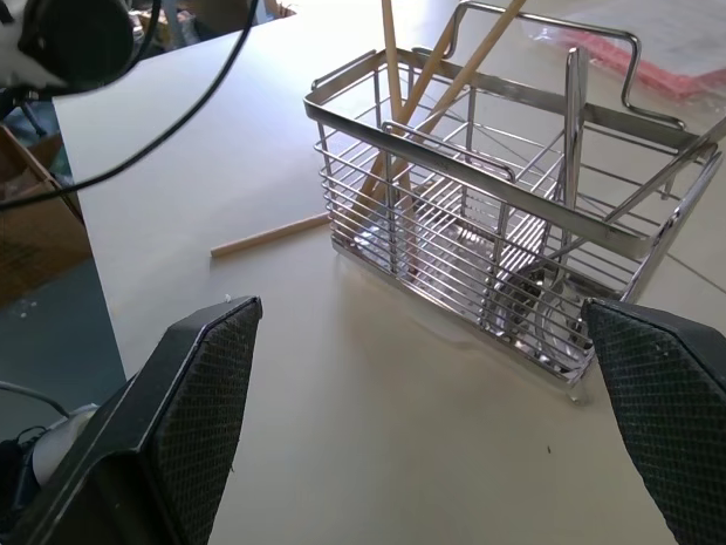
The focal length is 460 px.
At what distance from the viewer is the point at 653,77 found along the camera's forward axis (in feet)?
1.681

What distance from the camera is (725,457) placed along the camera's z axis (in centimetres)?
6.3

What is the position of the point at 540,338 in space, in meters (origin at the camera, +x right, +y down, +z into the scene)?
(0.106, 0.039, 0.276)

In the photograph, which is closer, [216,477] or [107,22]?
[216,477]

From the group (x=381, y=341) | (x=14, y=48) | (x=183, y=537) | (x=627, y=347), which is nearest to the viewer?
(x=183, y=537)

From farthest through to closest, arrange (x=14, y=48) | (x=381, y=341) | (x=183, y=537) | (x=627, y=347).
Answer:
(x=381, y=341), (x=14, y=48), (x=627, y=347), (x=183, y=537)

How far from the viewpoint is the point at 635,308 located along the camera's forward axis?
0.293 feet

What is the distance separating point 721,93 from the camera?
1.594 ft

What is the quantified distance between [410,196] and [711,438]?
0.221 metres

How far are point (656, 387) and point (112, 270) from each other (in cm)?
41.5

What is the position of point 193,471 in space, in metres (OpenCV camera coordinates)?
(-0.024, 0.029, 0.065)

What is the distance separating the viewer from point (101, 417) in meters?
0.060

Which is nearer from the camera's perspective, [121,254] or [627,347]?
[627,347]

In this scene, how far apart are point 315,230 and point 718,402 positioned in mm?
361

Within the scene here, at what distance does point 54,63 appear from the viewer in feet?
0.795

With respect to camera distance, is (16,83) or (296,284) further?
(296,284)

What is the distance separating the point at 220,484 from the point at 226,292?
0.307 m

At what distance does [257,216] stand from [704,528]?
398mm

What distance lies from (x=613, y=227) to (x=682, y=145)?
0.080m

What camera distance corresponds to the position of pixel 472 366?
1.012 ft

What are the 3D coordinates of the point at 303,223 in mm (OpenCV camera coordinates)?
(-52, -43, 405)

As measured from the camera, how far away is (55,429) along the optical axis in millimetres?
405

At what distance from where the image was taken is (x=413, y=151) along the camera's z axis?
0.728ft
